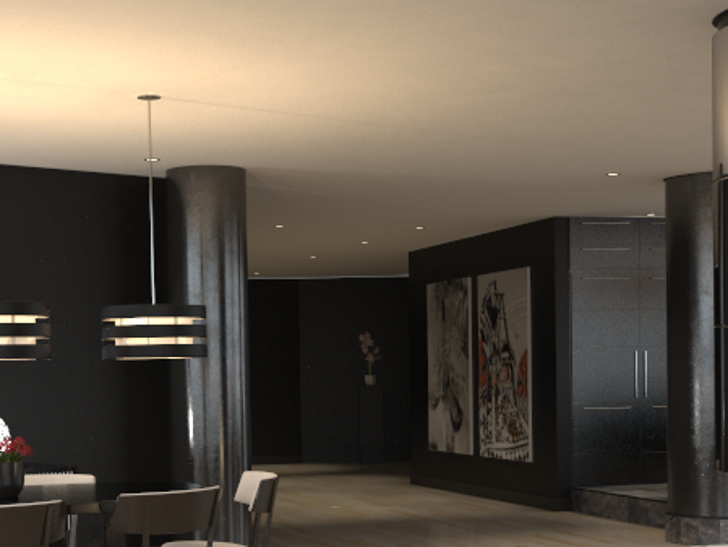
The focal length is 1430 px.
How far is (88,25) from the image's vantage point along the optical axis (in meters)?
5.82

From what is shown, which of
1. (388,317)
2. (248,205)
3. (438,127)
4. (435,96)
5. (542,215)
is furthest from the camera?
(388,317)

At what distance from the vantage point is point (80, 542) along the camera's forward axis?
955cm

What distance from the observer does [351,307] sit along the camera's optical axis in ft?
69.7

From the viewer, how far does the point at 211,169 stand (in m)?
9.69

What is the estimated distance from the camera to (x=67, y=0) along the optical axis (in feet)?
17.9

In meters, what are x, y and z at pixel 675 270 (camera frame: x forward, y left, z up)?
(10.91, -2.31, 0.01)

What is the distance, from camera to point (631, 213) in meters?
13.5

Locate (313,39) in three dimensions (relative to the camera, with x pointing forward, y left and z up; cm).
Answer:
(621, 22, 98)

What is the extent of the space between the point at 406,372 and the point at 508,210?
8545 millimetres

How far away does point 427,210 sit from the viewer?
12750 millimetres

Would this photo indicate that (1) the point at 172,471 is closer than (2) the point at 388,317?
Yes

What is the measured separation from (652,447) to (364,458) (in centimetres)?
773

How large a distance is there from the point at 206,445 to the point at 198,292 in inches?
40.5

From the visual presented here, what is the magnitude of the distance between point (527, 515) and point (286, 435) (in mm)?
8412

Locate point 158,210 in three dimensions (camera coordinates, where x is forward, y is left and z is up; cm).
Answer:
(1017, 146, 45)

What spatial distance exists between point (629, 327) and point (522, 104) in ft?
20.3

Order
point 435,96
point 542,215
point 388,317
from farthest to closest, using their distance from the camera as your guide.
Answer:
1. point 388,317
2. point 542,215
3. point 435,96

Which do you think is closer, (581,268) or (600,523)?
(600,523)

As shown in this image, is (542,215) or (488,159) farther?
(542,215)

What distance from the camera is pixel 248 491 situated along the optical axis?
7.58m

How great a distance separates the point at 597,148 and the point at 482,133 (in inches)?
42.0

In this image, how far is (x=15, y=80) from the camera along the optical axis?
682 cm
